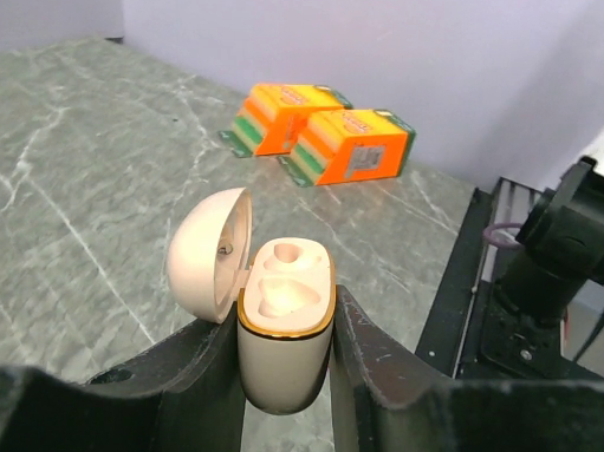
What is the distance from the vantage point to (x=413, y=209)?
571mm

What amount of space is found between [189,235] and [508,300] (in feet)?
1.338

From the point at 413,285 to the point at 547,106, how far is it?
0.353m

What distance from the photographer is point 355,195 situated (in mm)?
569

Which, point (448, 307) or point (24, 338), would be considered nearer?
point (24, 338)

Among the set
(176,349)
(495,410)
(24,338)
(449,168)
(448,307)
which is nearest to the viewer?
(495,410)

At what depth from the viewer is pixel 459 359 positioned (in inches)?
15.44

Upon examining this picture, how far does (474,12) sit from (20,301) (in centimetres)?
60.6

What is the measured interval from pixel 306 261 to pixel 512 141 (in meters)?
0.624

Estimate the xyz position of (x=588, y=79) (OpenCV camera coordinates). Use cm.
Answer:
(36.5, -18.7, 58.4)

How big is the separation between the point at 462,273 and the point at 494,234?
90 mm

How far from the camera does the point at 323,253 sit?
0.437 feet

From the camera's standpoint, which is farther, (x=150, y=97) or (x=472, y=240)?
(x=150, y=97)

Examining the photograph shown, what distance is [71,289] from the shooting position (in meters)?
0.364

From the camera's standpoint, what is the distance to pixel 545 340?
1.352ft

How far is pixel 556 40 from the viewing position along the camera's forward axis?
578 millimetres

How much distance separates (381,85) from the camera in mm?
700

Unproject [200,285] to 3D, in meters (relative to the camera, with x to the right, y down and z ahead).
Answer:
(-0.021, 0.012, 0.096)

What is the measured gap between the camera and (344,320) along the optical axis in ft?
0.356

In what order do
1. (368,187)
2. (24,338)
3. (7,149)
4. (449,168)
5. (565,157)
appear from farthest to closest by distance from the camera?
(449,168), (565,157), (368,187), (7,149), (24,338)

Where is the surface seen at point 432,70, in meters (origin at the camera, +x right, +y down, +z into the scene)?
(0.185, -0.222, 0.659)

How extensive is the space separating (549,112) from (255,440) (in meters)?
0.571
